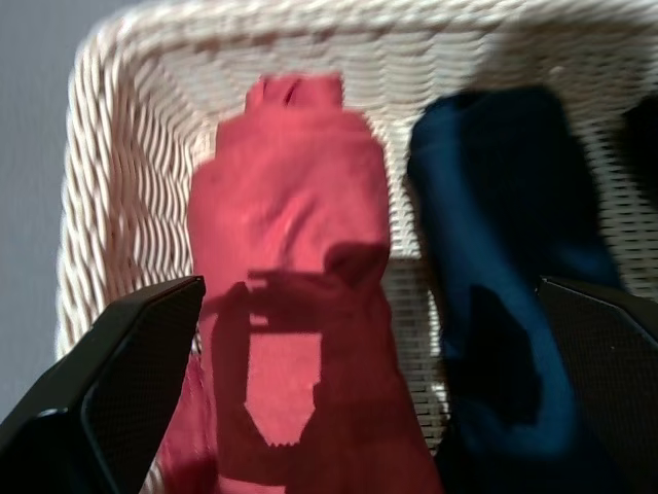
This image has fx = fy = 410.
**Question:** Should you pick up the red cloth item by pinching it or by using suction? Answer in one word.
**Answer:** Pinching

**Question:** What's the camera depth reading for the navy garment at 513,267 in cm? Number only.
**Answer:** 16.5

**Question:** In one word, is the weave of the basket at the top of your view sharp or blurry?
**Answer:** Blurry

**Question:** From where this photo was taken, how far away is the surface at 233,78 in cm? Number only.
**Answer:** 18.8

**Question:** How far is the navy garment at 513,267 to the surface at 121,471 in cm? Number only.
**Answer:** 15.1

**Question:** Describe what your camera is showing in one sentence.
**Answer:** A pale woven basket holds a folded red cloth item and a dark blue one side by side, with black gripper fingers reaching in from the lower corners.

